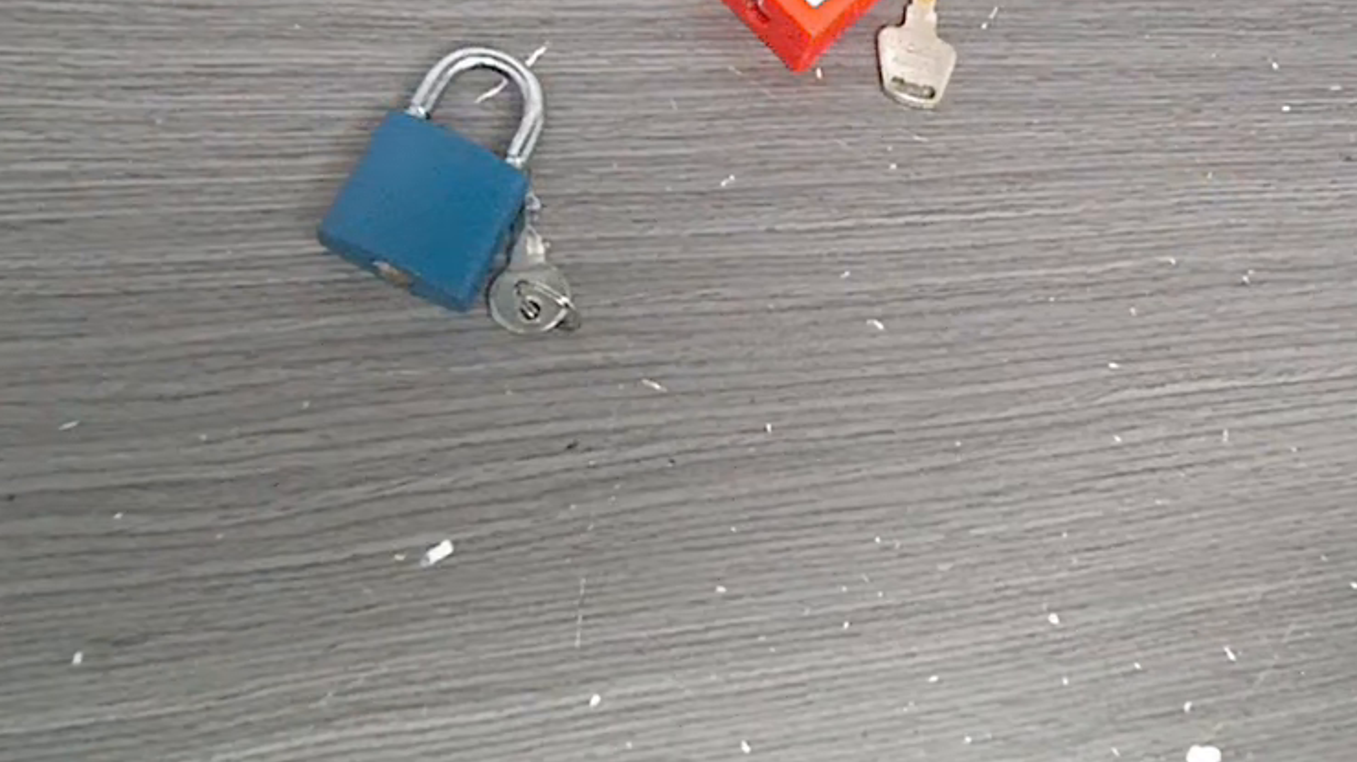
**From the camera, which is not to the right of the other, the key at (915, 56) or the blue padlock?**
The blue padlock

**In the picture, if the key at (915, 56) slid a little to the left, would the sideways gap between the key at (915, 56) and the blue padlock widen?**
No

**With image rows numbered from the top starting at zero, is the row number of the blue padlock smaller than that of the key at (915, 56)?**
No

